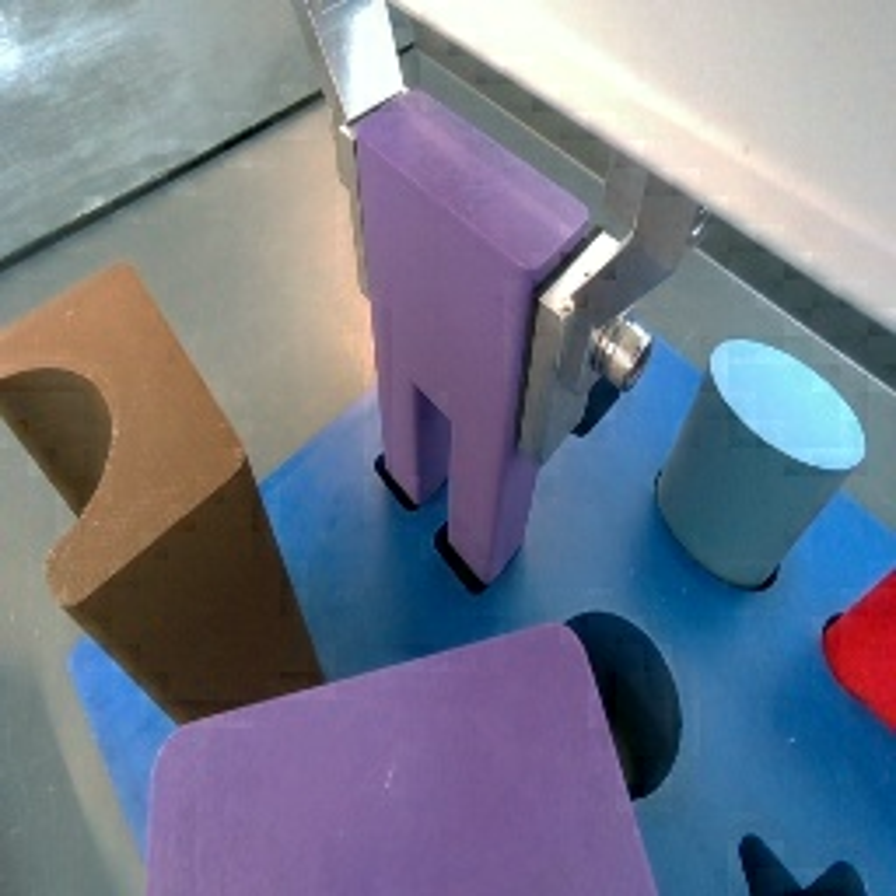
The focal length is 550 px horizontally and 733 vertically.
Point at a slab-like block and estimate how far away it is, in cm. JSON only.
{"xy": [484, 771], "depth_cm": 6.0}
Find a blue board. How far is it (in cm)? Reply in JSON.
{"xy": [771, 747], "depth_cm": 15.8}
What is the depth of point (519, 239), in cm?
10.6
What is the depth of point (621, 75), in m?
0.071
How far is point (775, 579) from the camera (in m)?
0.182
